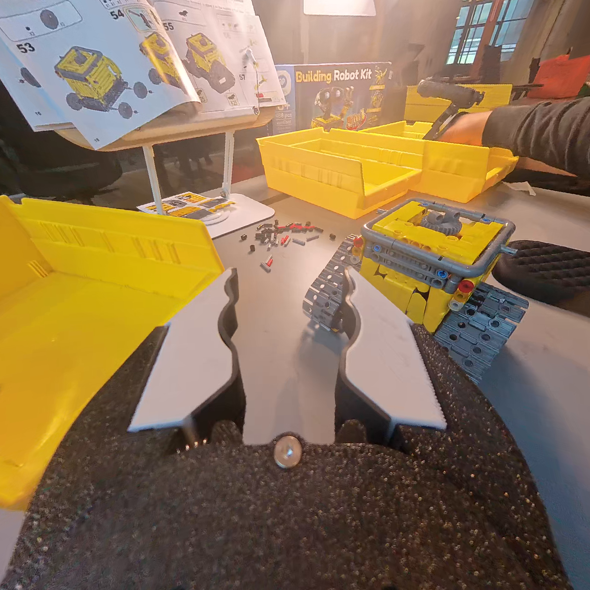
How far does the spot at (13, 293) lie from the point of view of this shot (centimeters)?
31.4 cm, roughly.
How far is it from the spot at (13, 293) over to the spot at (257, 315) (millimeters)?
Straight line: 316 mm.
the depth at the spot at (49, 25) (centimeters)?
That's 24.7 cm.
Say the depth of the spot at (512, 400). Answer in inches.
The depth is 8.0 in.
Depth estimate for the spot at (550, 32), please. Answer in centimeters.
362.4 cm, roughly.
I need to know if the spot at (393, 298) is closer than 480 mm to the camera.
Yes.
